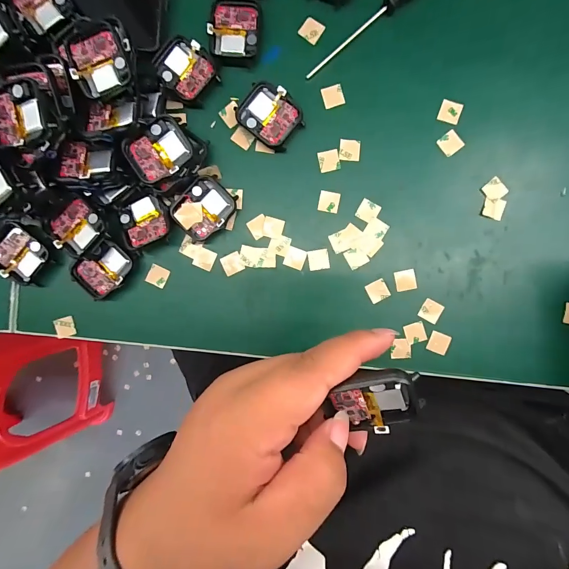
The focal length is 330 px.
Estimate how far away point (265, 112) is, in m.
0.24
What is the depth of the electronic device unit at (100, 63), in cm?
22.1
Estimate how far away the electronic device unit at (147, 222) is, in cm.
24.8
